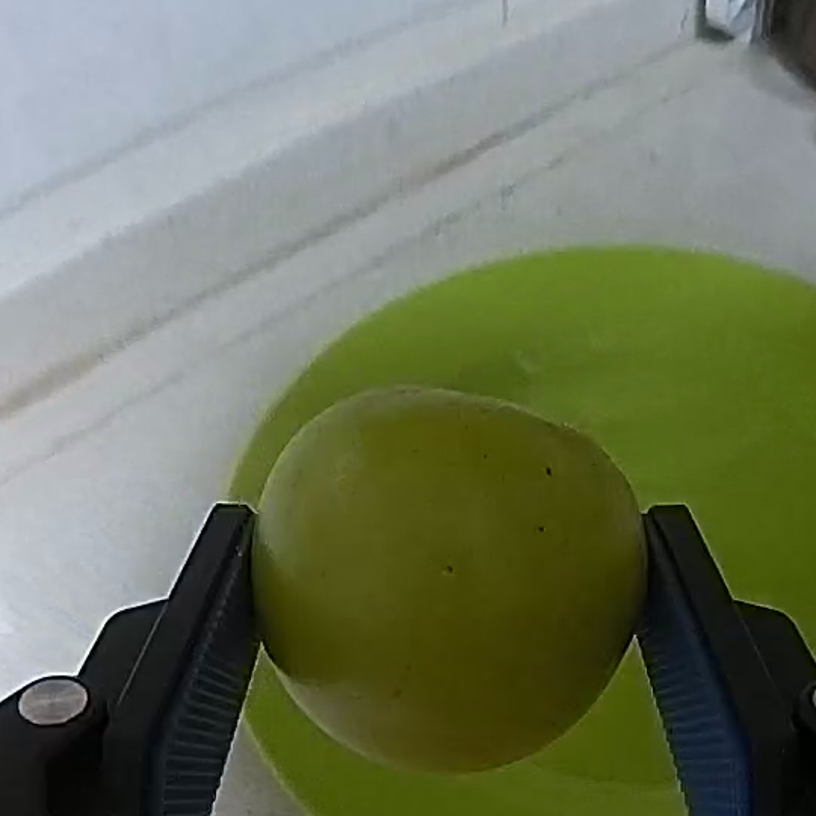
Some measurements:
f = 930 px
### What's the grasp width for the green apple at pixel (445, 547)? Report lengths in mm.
44 millimetres

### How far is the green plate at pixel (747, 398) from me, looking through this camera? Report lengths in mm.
274 millimetres

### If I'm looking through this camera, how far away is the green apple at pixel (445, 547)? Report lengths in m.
0.091 metres

